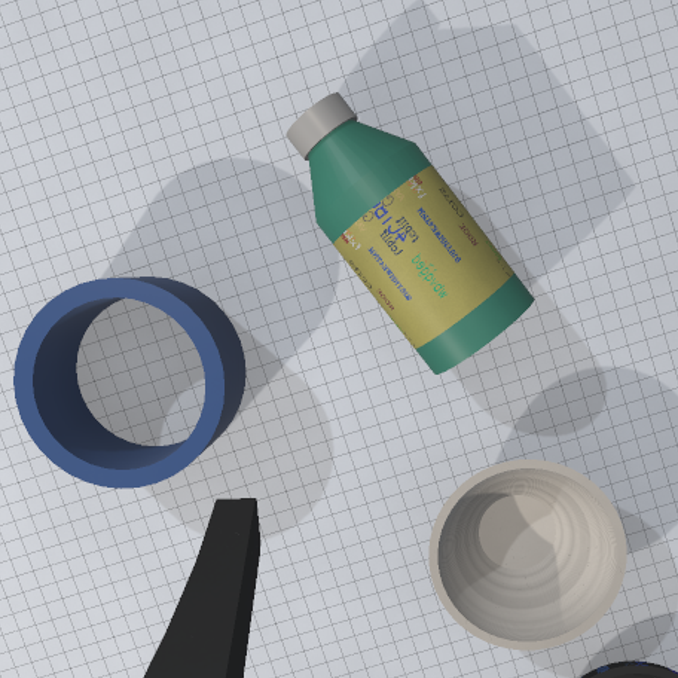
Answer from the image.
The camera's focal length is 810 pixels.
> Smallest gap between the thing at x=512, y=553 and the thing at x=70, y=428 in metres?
0.106 metres
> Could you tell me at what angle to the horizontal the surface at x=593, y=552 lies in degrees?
57 deg
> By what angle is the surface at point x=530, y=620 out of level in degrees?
59 deg
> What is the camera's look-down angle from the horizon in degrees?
83 deg
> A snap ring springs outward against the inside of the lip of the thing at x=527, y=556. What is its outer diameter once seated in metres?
0.082 metres
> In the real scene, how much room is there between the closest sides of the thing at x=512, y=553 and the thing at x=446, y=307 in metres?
0.048 metres
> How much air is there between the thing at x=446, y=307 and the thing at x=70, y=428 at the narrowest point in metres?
0.064 metres
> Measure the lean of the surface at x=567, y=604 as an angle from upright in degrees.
32 deg
